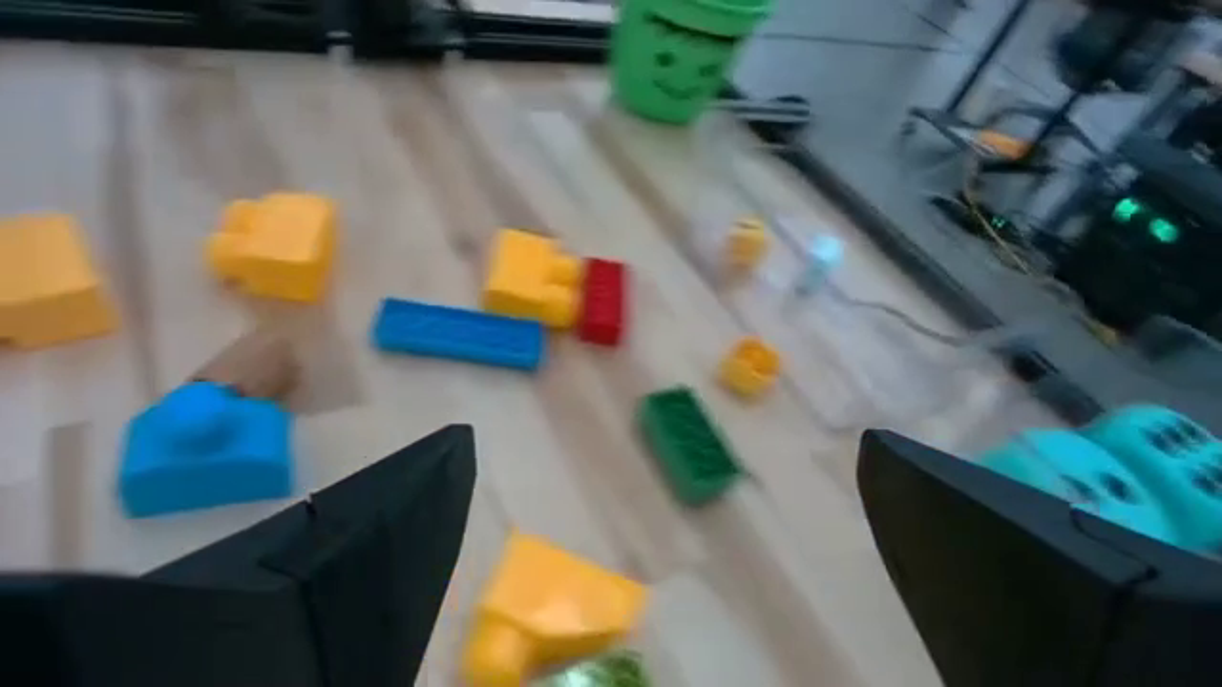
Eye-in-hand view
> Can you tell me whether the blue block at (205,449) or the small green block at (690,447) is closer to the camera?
The blue block.
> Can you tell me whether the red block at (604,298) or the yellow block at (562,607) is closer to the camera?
The yellow block.
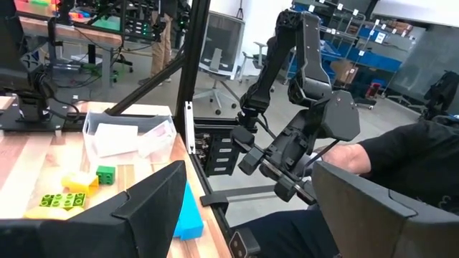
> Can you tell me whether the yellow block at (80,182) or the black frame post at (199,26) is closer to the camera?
The yellow block.
